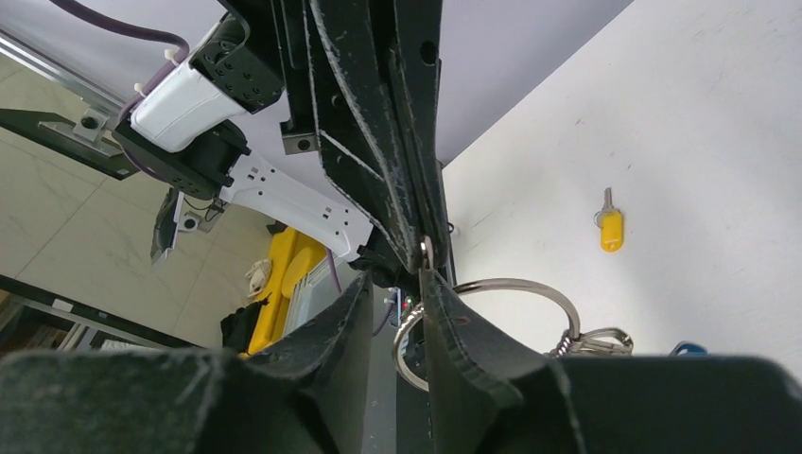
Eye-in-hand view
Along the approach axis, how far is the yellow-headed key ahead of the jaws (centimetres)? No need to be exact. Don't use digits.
twenty-one centimetres
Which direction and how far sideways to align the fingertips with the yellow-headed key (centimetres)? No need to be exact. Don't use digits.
right by twenty-three centimetres
